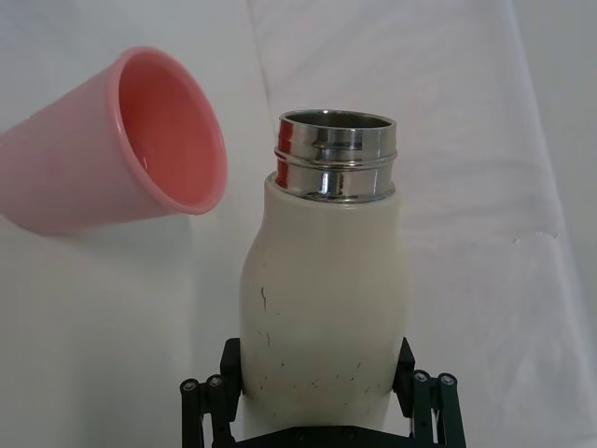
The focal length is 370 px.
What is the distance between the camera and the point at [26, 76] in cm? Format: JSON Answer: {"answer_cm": 18.0}
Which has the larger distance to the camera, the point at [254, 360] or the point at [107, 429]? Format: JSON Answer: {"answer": "point at [107, 429]"}
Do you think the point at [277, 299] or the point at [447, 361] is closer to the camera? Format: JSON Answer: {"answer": "point at [277, 299]"}
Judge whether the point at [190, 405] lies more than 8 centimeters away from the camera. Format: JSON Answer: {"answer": true}
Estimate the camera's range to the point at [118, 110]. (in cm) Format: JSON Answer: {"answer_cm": 11.7}
